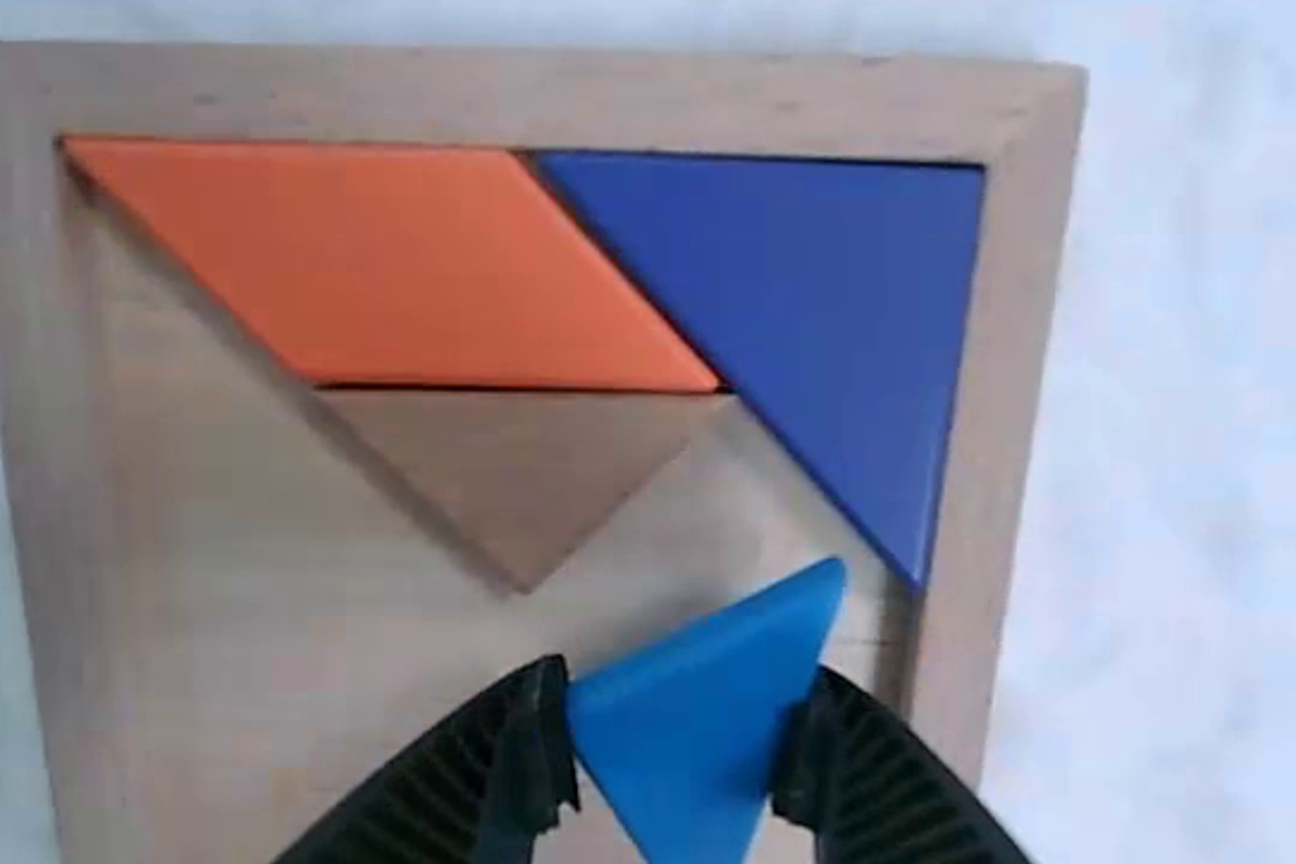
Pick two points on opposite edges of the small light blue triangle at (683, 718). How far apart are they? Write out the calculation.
Physical span: about 2.5 cm
Edges: (576, 678), (775, 752)
Span in the image = sqrt((775 - 576)^2 + (752 - 678)^2) = 212 px
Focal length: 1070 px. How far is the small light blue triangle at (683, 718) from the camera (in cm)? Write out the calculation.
Depth = focal length * physical span / span in the image = 1070 * 2.5 / 212 = 12.6 cm
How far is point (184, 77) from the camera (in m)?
0.12
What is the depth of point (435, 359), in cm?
12.6
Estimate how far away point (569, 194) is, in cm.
11.9
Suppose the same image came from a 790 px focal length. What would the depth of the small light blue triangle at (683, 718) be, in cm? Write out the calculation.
Depth = focal length * physical span / span in the image = 790 * 2.5 / 212 = 9.3 cm
